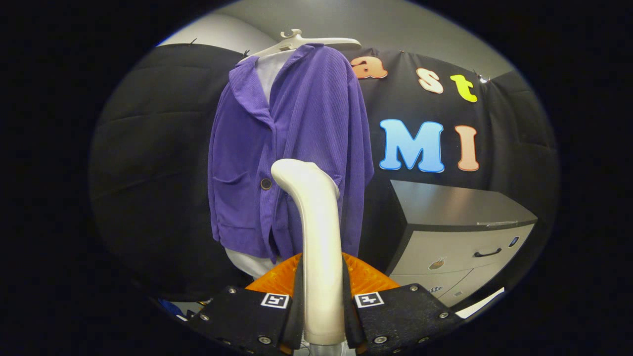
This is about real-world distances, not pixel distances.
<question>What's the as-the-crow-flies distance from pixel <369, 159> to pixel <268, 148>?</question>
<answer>approx. 19 centimetres</answer>
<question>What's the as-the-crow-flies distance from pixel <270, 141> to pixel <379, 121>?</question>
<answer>approx. 67 centimetres</answer>
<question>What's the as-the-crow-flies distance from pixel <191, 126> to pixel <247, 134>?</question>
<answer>approx. 68 centimetres</answer>
